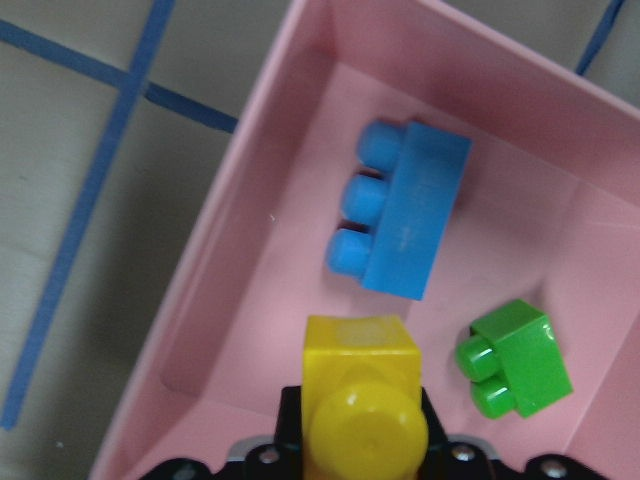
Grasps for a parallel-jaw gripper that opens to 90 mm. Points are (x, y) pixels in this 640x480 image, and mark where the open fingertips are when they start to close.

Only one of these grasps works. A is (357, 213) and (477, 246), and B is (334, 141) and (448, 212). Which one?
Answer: B

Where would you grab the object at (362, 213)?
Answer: [[316, 201], [446, 229]]

